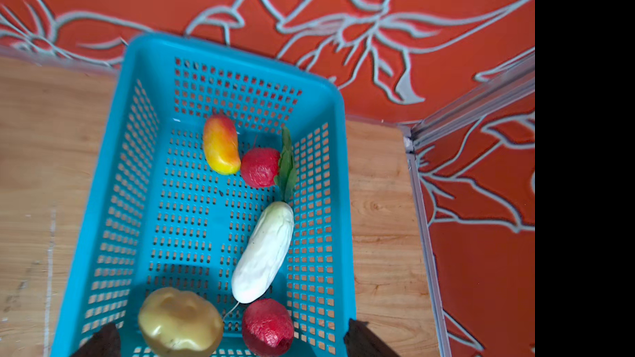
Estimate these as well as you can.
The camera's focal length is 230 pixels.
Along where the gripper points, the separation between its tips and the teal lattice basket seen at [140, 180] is 204 millimeters.
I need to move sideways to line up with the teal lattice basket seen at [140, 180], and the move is 110 millimeters left.
